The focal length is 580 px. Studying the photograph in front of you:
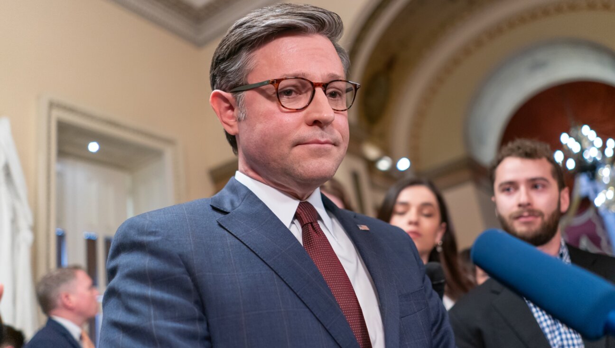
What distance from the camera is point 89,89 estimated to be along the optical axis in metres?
5.40

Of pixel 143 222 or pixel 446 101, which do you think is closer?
pixel 143 222

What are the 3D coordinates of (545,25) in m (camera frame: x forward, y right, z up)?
(7.93, 3.22, 2.00)

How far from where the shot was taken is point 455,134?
913 cm

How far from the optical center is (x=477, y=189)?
29.4 ft

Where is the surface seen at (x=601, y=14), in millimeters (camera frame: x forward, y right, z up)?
(6574, 3305, 1790)

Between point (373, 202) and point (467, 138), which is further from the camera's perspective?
point (467, 138)

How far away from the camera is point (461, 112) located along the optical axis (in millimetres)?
9109

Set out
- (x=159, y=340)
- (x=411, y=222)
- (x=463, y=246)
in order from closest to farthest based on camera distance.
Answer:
(x=159, y=340) < (x=411, y=222) < (x=463, y=246)

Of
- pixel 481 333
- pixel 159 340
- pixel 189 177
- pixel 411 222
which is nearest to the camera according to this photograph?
pixel 159 340

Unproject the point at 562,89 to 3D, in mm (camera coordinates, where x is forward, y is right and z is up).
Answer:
(8344, 3640, 1209)

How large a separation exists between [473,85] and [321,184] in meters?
7.98

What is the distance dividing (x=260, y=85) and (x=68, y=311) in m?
2.94

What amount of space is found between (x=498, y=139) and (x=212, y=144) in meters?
5.22

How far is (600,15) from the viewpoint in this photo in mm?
6609

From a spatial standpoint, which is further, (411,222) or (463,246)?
(463,246)

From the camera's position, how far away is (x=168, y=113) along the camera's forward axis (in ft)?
21.0

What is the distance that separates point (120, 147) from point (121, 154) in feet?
0.41

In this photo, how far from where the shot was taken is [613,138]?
438 centimetres

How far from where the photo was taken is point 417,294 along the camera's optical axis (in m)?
1.53

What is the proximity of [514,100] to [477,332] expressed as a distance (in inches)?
306

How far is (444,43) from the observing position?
8.61m

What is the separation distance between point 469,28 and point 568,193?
6090 mm
